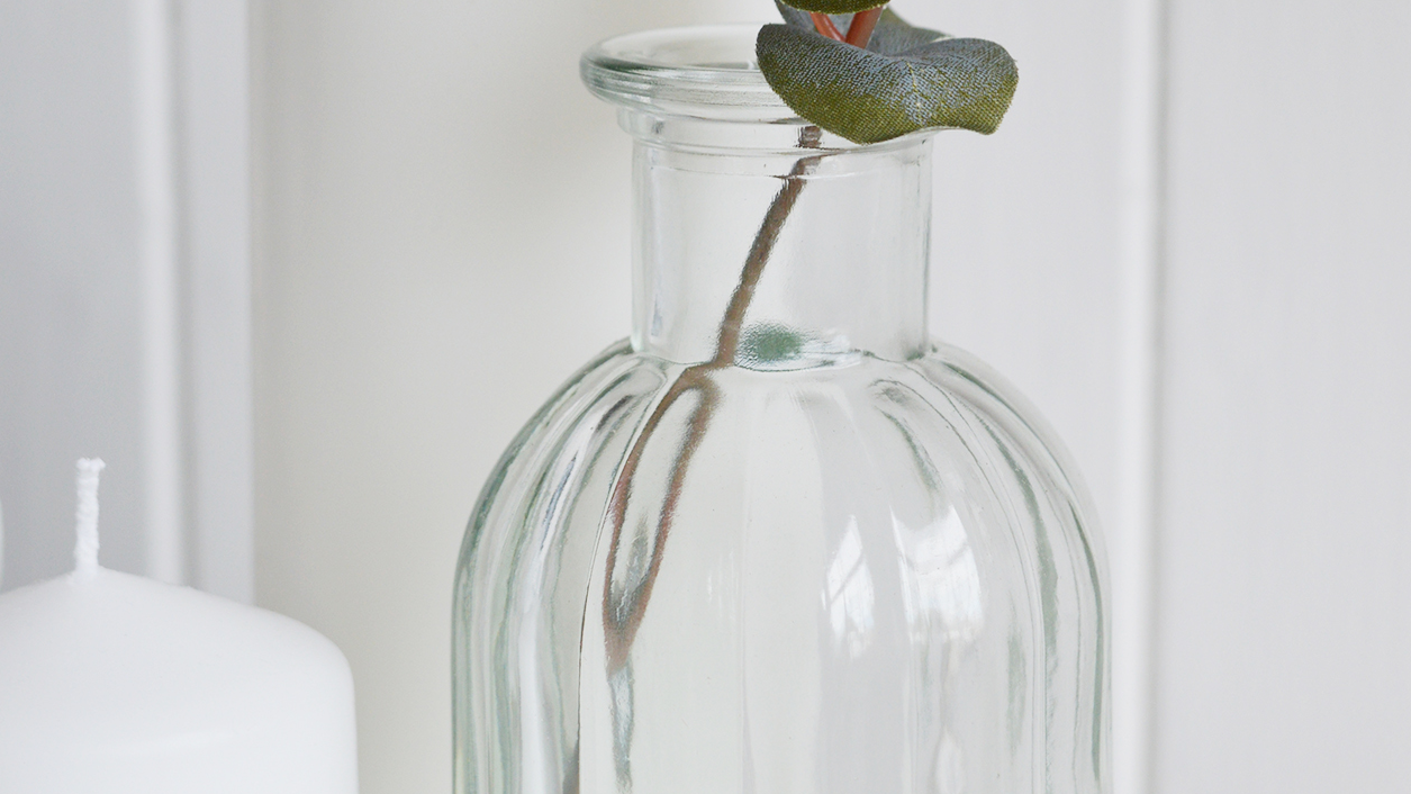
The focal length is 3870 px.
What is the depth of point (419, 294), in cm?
46.6
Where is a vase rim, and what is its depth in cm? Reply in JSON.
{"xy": [686, 73], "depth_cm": 42.5}
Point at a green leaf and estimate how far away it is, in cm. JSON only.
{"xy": [888, 82], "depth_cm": 40.1}
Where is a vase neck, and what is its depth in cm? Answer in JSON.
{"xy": [808, 259], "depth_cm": 43.2}
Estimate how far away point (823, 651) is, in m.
0.425
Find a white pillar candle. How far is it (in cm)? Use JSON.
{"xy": [449, 138], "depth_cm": 46.1}
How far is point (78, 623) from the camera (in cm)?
43.0
